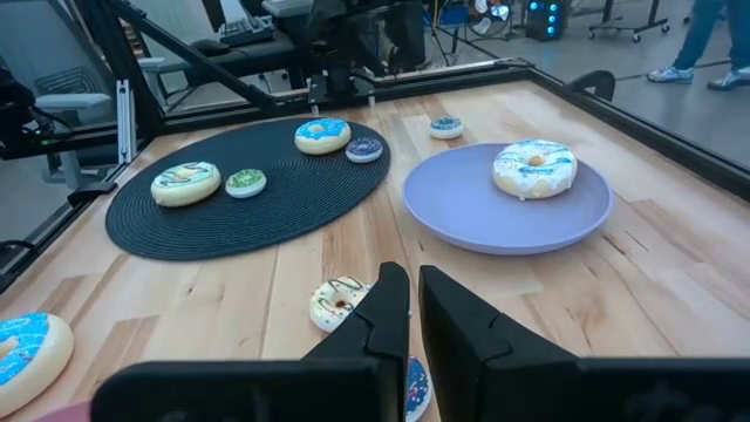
If this photo were flipped top to bottom, which half would the lavender plate at <496, 224> appear in, right or left?
[A] right
[B] left
A

Does the right side of the frame lie nearer to the lavender plate at <496, 224> than the left side does?
[A] yes
[B] no
A

